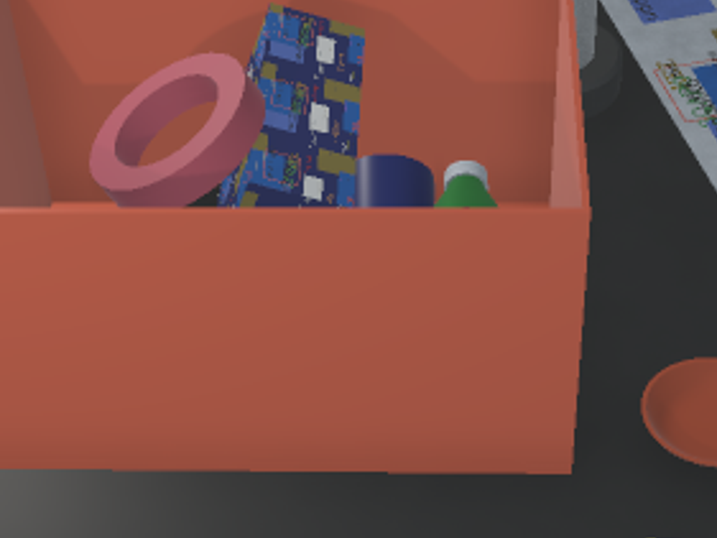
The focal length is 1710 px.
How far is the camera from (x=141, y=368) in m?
1.030

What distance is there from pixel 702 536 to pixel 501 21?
36.7 cm

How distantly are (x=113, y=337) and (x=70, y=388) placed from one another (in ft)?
0.182

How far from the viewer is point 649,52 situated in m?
2.816

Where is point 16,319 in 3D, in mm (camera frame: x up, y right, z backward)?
(-30, -201, -1006)

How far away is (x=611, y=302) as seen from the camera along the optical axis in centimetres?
119.0

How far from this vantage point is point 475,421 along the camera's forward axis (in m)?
1.050

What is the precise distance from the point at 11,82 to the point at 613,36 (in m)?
0.483

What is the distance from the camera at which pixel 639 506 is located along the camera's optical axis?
41.70 inches

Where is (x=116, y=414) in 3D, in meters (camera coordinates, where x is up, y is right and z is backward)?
(-0.090, -0.150, -1.060)

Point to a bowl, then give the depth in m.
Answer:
[715,411], 1.108 m

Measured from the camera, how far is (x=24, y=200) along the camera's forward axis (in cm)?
120.3

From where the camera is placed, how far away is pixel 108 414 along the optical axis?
3.478 ft

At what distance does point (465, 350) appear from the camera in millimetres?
1007
